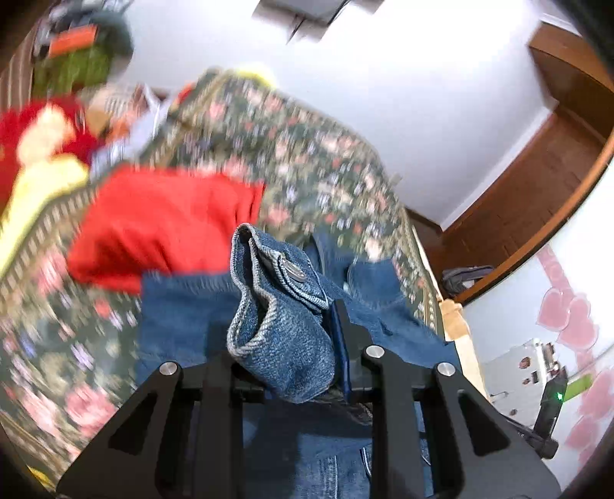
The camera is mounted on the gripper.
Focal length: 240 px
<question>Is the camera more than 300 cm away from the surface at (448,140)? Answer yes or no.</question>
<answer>No.</answer>
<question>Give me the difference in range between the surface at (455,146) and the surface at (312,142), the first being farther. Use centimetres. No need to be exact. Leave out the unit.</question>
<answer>88</answer>
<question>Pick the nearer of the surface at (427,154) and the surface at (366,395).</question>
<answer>surface at (366,395)</answer>
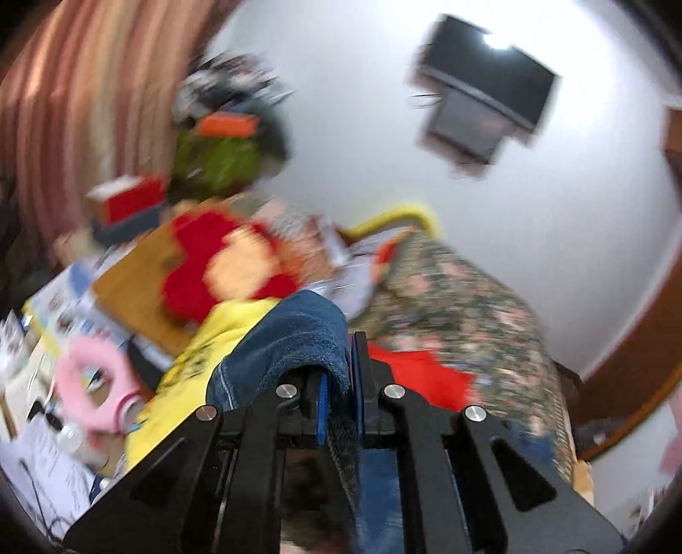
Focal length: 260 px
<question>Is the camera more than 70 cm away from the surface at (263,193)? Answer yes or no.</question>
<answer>Yes.</answer>
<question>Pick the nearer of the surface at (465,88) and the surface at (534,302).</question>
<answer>surface at (465,88)</answer>
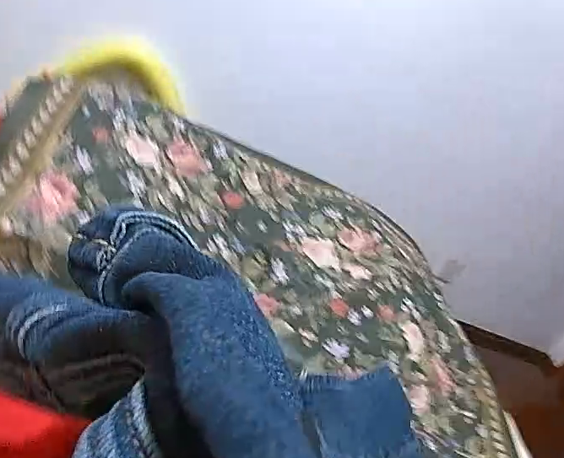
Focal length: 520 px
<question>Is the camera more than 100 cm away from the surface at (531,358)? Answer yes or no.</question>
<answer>Yes.</answer>
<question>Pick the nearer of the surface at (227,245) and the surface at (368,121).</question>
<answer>surface at (227,245)</answer>
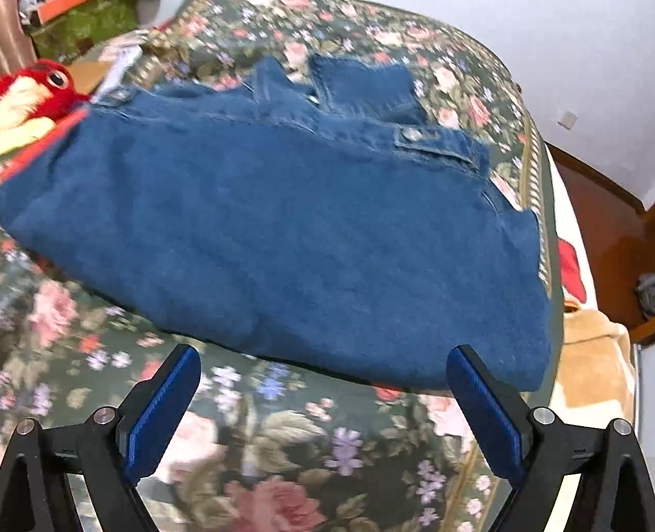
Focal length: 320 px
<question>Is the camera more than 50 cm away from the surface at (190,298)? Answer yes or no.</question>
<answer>No.</answer>
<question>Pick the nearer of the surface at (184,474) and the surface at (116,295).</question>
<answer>surface at (184,474)</answer>
